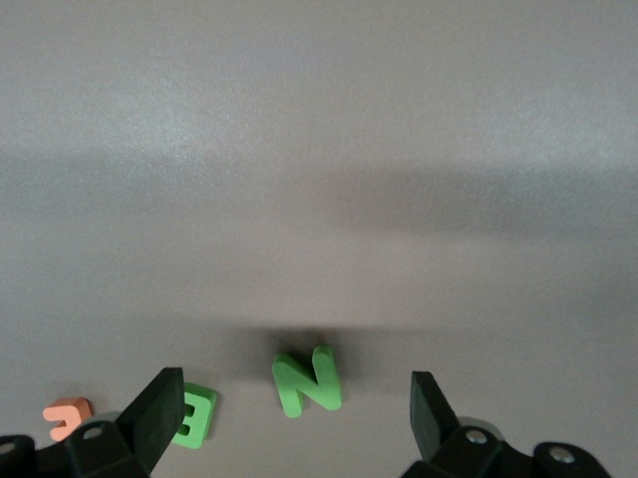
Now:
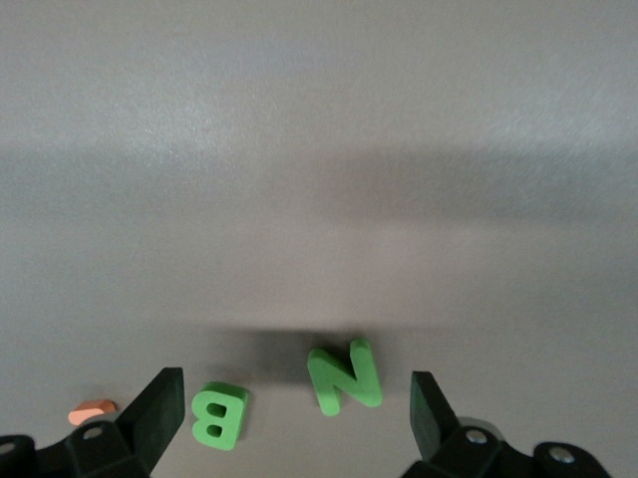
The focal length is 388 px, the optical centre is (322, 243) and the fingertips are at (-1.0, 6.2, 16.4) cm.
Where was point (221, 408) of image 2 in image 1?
[189, 408]
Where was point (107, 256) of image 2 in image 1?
[88, 259]
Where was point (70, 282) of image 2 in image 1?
[51, 283]
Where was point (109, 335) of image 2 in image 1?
[87, 334]
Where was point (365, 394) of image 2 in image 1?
[325, 398]
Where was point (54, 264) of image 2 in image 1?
[36, 266]
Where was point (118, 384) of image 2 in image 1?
[92, 383]
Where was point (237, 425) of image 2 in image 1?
[205, 425]
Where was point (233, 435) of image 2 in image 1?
[201, 434]
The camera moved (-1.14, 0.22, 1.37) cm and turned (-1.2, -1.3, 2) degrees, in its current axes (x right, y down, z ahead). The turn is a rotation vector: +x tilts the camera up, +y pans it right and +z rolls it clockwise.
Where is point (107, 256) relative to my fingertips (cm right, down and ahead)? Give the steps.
Same point in image 1: (88, 259)
Lens distortion: small
With the camera's turn undone = (88, 259) rotated by (1.2, 1.3, -2) degrees = (101, 259)
Disparity in x = 101 − 107 = -6 px, too small to triangulate
Depth ≈ 18.1 cm
Right of the camera = (x − centre x) × depth ÷ focal length = (107 − 322) × 18.1 ÷ 388 = -10.0 cm
Down from the camera = (y − centre y) × depth ÷ focal length = (256 − 243) × 18.1 ÷ 388 = 0.6 cm
From the fingertips = (right, down, depth) − fingertips = (-10.0, 0.6, 18.1) − (-1.0, 6.2, 16.4) = (-9.0, -5.6, 1.7) cm
Between the fingers? no
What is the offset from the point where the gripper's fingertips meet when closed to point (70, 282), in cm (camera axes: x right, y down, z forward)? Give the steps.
Same point in image 1: (51, 283)
Lens distortion: small
With the camera's turn undone = (51, 283) rotated by (1.2, 1.3, -2) degrees = (66, 283)
Disparity in x = 66 − 70 = -4 px, too small to triangulate
Depth ≈ 18.5 cm
Right of the camera ≈ -12.2 cm
Down from the camera ≈ 1.9 cm
From the fingertips = (right, down, depth) − fingertips = (-12.2, 1.9, 18.5) − (-1.0, 6.2, 16.4) = (-11.2, -4.3, 2.1) cm
Between the fingers? no
